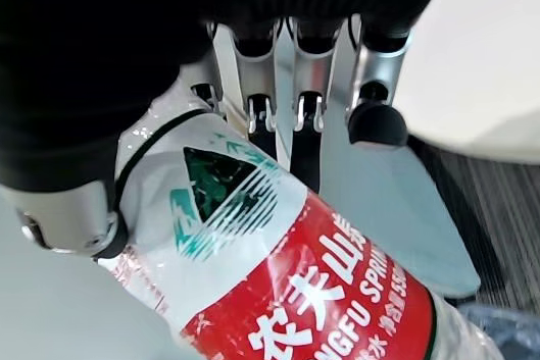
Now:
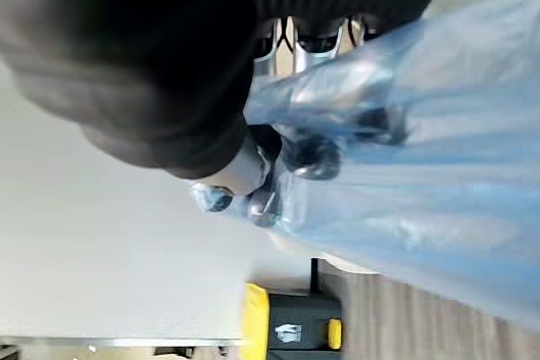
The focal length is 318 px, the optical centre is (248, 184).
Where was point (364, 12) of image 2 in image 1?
on the gripper
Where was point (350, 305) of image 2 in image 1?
out of view
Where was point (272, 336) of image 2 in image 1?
out of view
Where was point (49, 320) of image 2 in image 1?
out of view
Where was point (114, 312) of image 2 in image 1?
out of view
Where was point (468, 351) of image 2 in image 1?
out of view
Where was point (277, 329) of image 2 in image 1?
out of view
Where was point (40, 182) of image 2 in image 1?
out of view
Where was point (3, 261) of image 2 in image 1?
out of view
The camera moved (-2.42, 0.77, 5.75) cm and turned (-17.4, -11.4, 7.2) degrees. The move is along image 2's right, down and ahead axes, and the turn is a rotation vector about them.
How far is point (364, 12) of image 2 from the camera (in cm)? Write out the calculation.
In image 1: it moves with the camera, so can't triangulate
Estimated depth ≈ 6.0 cm
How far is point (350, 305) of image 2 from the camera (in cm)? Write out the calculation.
In image 1: out of view, so can't triangulate
Estimated depth ≈ 122.0 cm
